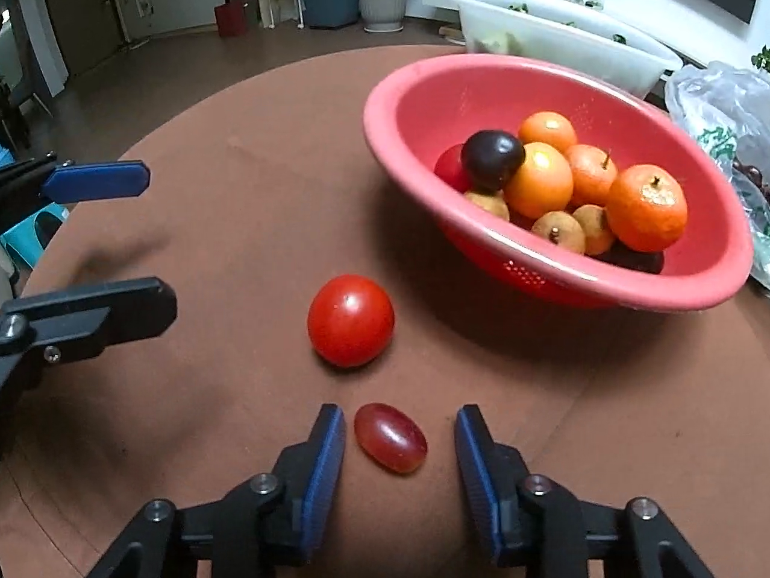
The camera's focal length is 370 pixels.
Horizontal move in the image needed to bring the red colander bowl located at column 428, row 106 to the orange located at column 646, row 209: right.
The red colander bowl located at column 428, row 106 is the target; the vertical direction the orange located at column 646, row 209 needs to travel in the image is up.
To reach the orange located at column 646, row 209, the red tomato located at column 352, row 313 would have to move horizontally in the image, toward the right.
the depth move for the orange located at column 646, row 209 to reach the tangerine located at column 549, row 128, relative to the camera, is farther
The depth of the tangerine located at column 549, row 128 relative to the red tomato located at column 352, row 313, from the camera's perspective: farther.
